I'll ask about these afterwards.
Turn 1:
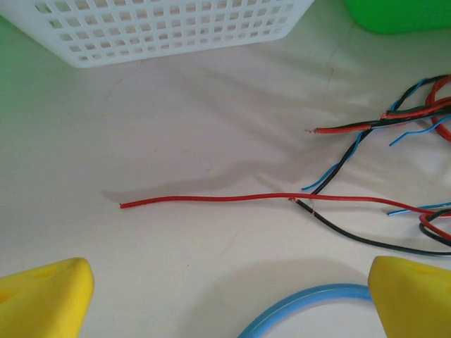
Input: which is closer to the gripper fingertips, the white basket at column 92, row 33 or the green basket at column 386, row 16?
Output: The white basket
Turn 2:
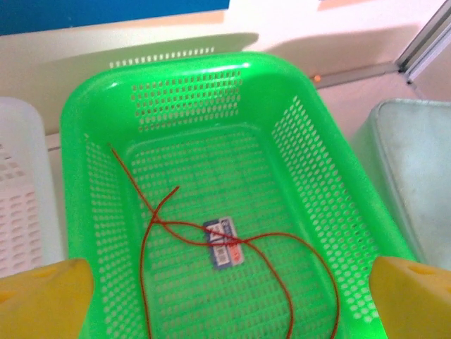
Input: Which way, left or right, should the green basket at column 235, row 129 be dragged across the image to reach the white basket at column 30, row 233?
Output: Left
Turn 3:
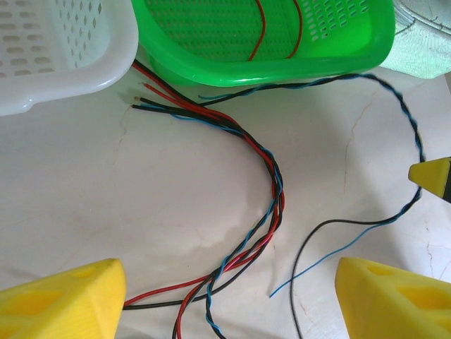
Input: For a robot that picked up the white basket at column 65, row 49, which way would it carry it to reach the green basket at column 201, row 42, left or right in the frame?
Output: Right
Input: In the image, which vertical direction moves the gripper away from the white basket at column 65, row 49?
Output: Down
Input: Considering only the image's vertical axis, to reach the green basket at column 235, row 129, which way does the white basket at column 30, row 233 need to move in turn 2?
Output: Up
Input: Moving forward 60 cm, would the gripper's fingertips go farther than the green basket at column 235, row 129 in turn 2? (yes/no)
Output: Yes
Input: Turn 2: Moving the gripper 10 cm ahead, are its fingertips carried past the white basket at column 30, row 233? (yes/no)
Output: No
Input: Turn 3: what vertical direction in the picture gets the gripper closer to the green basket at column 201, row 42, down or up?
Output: Up
